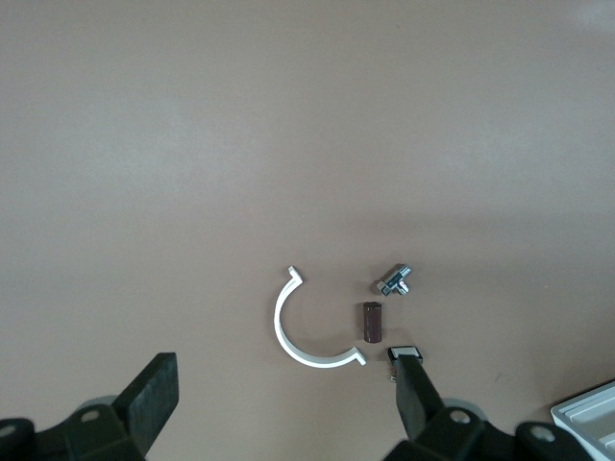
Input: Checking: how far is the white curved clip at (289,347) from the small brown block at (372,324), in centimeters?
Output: 13.8
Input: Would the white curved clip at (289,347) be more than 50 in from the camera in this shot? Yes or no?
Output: no
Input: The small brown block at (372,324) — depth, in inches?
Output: 23.5
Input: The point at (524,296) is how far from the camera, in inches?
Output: 24.7
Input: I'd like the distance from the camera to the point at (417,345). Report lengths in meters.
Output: 0.630
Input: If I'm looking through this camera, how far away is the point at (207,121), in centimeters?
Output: 56.3
